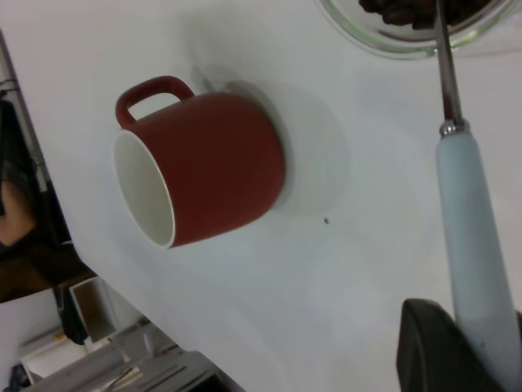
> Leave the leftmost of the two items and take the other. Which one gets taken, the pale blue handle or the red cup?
the pale blue handle
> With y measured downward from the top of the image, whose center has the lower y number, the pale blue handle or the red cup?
the red cup
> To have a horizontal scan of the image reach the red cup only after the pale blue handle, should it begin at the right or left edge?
right
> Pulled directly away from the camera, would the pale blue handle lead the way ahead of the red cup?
no
